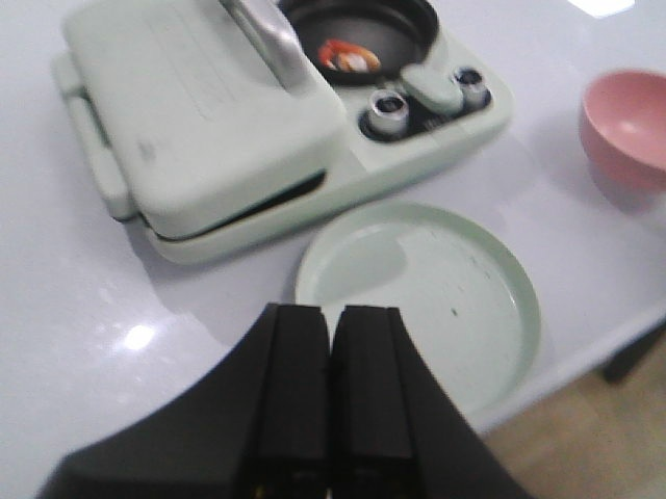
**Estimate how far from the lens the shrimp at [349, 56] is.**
Approximately 497 mm.

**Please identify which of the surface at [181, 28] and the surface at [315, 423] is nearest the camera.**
The surface at [315, 423].

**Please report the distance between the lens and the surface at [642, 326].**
Approximately 406 mm.

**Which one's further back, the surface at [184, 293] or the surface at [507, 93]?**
The surface at [507, 93].

